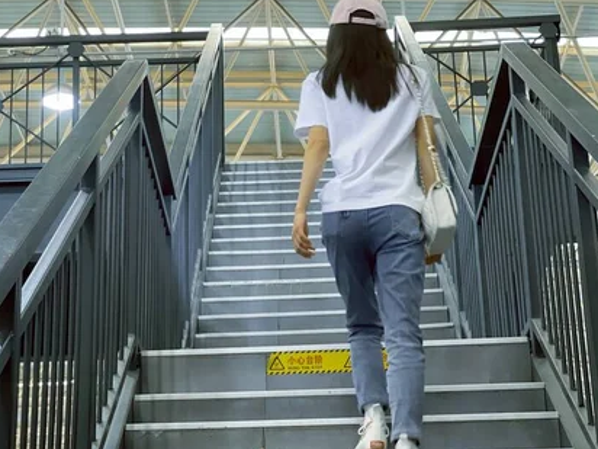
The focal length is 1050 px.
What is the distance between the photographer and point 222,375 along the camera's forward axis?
4.08m

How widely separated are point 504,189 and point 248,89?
49.1 ft

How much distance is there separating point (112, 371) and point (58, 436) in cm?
86

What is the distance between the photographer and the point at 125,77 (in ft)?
12.2

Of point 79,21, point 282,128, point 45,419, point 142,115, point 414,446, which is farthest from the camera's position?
point 282,128

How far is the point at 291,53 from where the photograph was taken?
18.1 m

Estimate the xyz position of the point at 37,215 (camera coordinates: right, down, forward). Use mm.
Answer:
(-592, -20, 2361)

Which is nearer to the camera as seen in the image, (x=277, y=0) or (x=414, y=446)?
(x=414, y=446)

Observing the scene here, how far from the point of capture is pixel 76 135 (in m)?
2.92

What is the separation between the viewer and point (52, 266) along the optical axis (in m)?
2.61

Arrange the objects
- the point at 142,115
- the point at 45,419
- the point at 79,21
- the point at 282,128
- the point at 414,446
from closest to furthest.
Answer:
the point at 45,419
the point at 414,446
the point at 142,115
the point at 79,21
the point at 282,128

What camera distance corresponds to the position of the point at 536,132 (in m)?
3.81

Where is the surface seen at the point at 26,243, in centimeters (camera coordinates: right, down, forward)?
(-59, 4, 225)

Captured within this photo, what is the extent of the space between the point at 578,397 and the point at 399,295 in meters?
0.64

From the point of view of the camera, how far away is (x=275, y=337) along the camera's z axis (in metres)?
5.44

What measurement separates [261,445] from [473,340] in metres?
1.00

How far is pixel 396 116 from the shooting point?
11.6 ft

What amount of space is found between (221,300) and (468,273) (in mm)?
1421

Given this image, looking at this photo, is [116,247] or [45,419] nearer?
[45,419]

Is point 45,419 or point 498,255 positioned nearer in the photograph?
point 45,419

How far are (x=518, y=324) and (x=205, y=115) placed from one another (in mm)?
3779

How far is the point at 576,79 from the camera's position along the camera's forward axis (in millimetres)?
18727

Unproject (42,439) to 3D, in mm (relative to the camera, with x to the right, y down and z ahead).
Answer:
(-597, 501, 2440)
